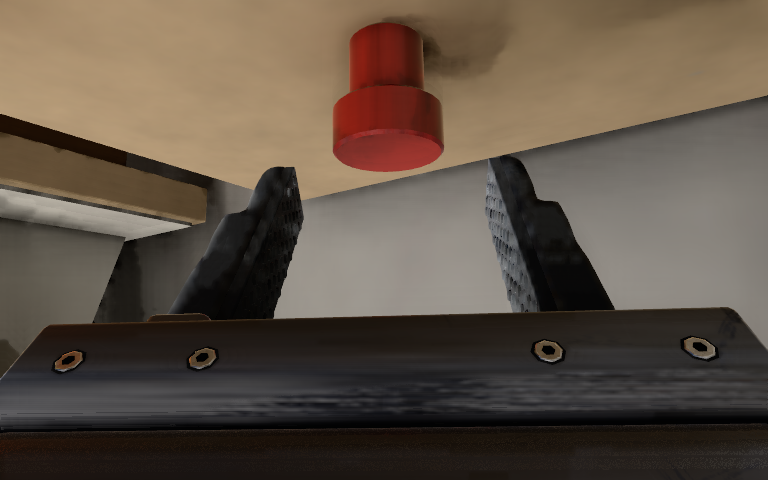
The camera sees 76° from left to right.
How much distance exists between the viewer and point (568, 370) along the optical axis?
2.65 inches

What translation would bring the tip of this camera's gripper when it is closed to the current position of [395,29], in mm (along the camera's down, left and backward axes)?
(-49, -1, 8)

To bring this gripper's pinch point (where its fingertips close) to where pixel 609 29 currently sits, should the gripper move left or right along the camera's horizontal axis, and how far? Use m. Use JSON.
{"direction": "right", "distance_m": 0.072}

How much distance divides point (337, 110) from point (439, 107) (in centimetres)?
3.2

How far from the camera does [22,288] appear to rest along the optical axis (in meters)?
0.378

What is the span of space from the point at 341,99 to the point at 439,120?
3.1 cm

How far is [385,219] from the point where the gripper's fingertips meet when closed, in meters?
0.176

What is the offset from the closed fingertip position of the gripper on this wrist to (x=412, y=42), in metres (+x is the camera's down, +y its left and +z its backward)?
(-0.046, -0.006, 0.006)

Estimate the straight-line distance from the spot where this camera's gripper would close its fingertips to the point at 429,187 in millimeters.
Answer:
163

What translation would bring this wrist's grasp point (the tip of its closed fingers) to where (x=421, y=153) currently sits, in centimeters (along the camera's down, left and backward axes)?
(-1.1, -0.9, 0.4)

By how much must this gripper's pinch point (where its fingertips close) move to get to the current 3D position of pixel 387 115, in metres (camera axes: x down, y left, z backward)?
(-0.019, 0.002, 0.020)

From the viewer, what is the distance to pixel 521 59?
7.06 inches

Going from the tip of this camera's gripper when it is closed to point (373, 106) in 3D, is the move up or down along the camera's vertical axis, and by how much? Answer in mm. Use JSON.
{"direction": "up", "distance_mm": 22}

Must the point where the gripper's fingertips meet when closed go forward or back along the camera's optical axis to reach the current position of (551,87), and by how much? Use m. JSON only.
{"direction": "forward", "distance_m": 0.037}

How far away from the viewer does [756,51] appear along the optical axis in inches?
6.99

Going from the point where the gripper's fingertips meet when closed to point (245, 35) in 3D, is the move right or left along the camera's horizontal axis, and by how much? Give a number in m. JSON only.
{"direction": "left", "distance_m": 0.048}

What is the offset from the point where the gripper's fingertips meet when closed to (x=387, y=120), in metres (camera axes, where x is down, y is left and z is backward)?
(-0.018, 0.002, 0.020)

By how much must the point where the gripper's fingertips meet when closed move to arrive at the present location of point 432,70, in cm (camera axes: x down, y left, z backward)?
(-4.7, -1.6, -2.2)

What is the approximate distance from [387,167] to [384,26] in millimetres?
45

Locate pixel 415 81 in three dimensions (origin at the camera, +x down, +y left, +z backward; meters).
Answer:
(-0.050, -0.010, -0.155)
